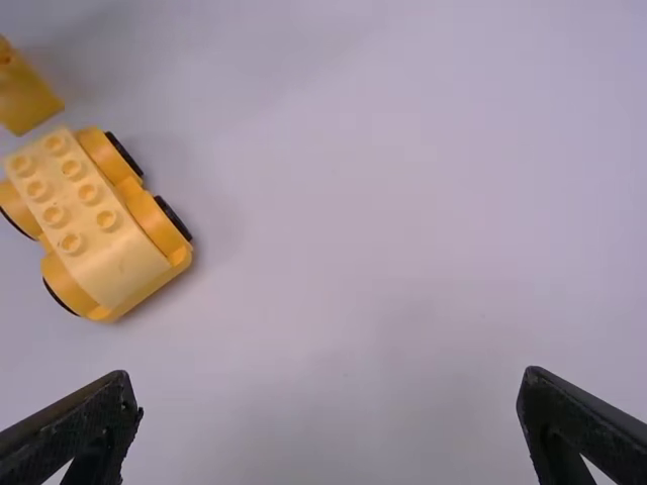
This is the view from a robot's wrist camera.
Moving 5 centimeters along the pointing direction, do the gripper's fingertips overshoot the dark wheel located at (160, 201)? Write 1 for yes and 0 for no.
0
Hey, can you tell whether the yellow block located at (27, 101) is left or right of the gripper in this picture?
Left
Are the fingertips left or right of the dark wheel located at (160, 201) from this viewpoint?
Right
